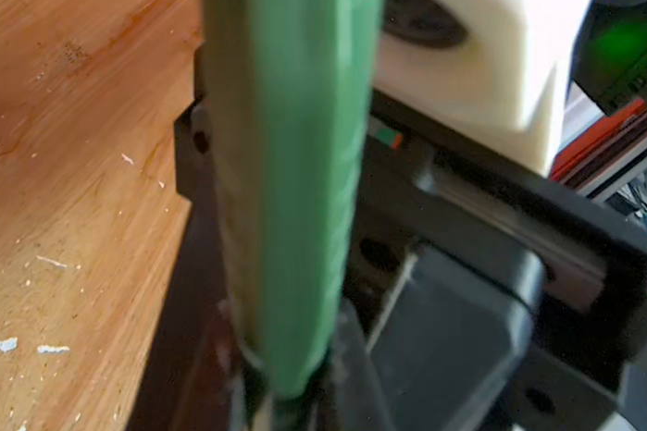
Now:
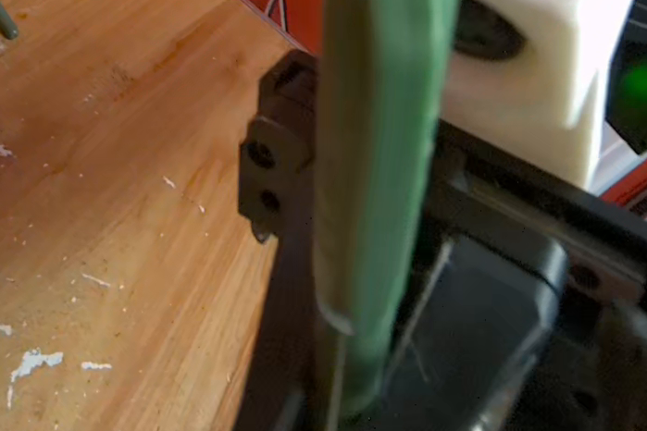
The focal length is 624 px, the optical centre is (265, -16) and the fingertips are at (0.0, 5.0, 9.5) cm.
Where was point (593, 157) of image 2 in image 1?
[552, 148]
